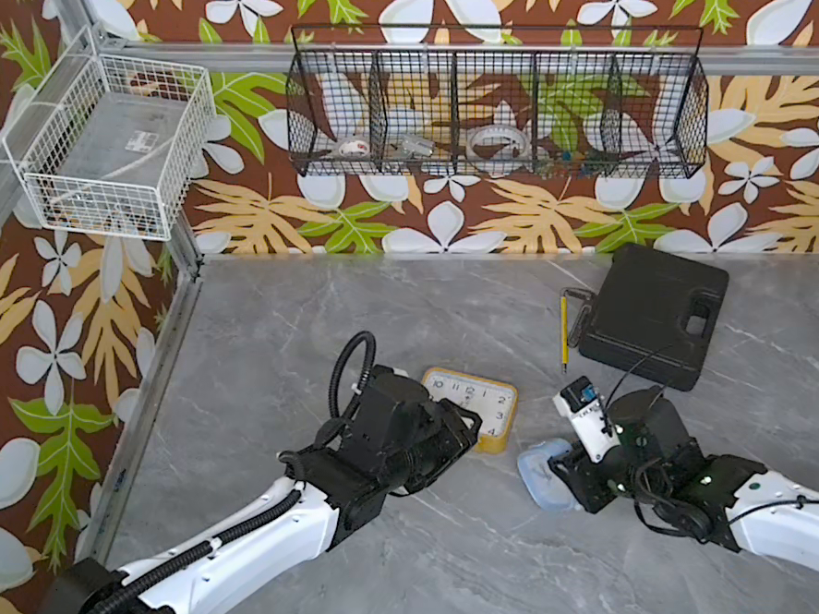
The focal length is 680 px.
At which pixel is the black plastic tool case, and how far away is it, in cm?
(652, 315), 106.9 cm
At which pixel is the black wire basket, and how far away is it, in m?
(379, 100), 0.981 m
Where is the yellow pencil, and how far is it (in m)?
(565, 310), 1.150 m
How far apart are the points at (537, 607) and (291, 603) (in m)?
0.311
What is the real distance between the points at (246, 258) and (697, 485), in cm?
93.6
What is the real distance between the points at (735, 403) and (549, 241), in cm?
43.2
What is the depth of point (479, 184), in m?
1.146
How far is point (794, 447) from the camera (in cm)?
99.4
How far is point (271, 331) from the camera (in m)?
1.127
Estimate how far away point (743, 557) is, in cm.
89.2
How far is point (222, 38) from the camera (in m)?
0.945
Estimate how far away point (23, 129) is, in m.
0.799
